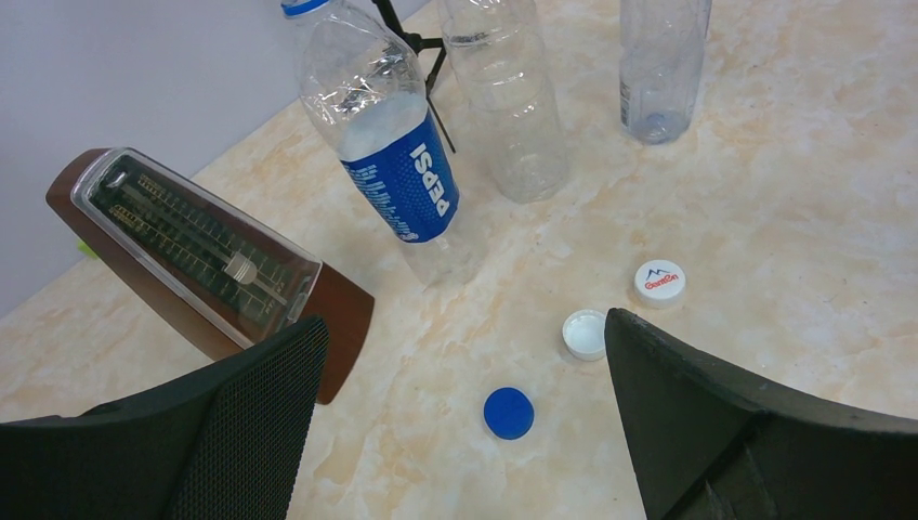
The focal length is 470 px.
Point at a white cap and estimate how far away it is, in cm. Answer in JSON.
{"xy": [658, 276], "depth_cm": 30.6}
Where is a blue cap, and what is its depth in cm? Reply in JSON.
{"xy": [508, 406], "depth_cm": 29.0}
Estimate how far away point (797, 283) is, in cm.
28.8
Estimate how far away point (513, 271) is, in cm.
36.0
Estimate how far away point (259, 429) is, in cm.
9.7
